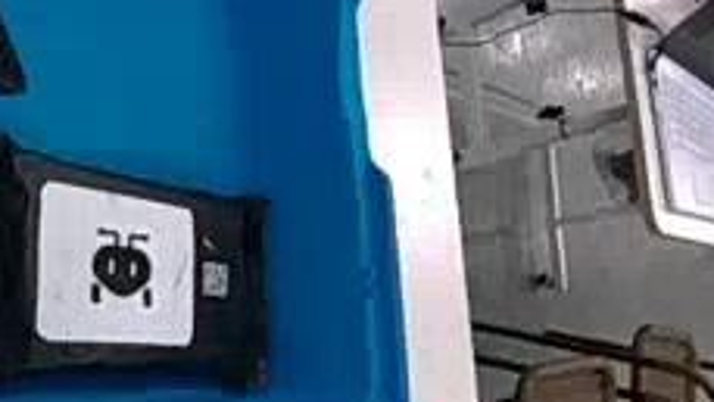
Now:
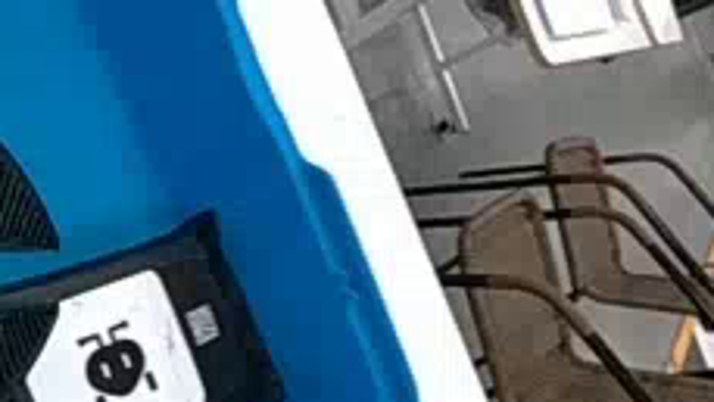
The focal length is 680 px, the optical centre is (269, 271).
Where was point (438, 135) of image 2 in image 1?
[534, 286]
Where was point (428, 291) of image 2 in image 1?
[461, 366]
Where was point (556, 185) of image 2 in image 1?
[640, 367]
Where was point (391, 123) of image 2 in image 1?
[488, 256]
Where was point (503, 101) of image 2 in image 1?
[611, 278]
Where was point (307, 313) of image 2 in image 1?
[328, 298]
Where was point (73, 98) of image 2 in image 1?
[191, 53]
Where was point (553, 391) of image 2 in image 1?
out of view
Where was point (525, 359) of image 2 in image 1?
out of view
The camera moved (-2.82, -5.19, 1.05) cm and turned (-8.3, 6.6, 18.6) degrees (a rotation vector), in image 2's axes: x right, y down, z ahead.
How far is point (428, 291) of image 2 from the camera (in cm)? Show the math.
In image 1: (461, 366)
Lens distortion: small
Without the rotation = (461, 366) rotated by (8.3, -6.6, -18.6) degrees = (383, 216)
Disparity in y = 216 - 291 = -75 px
Pixels from centre = 216 - 271 = -55 px
Depth = (focal length * move down - pixels from centre * move ahead) / disparity = (680 * (-5.19) - (-55) * 1.05) / (-75) = (-3529.2 - (-57.75)) / (-75) = -3471.45 / (-75) = 46.3 cm
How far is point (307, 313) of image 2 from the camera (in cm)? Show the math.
In image 1: (328, 298)
Lens distortion: small
Without the rotation = (328, 298) rotated by (8.3, -6.6, -18.6) degrees = (240, 193)
Disparity in y = 193 - 313 = -120 px
Pixels from centre = 193 - 271 = -78 px
Depth = (focal length * move down - pixels from centre * move ahead) / disparity = (680 * (-5.19) - (-78) * 1.05) / (-120) = (-3529.2 - (-81.9)) / (-120) = -3447.3 / (-120) = 28.7 cm
